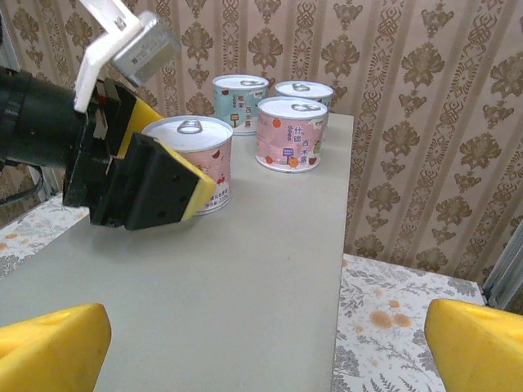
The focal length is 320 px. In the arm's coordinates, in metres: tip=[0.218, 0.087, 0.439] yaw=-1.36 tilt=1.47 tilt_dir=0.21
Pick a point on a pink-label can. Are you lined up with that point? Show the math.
Pink-label can: at (291, 122)
Going straight down, the gripper lands: below the picture
Gap right in the picture ~ 0.028 m
Gap up in the picture ~ 0.248 m
Picture right, in the arm's axes = (cos(yaw), sin(yaw)) = (cos(-1.36), sin(-1.36)) = (0.209, -0.978)
Picture up, in the arm's axes = (-sin(yaw), cos(yaw)) = (0.978, 0.209)
Move = gap right * picture right + gap up * picture up = 0.028 * (0.209, -0.978) + 0.248 * (0.978, 0.209) = (0.248, 0.024) m
Goal = tip + move = (0.218, 0.087) + (0.248, 0.024) = (0.466, 0.111) m
Length of the move = sqrt(0.248**2 + 0.024**2) = 0.249 m
Lined up (within 0.02 m)? 0.249 >= 0.02, so no
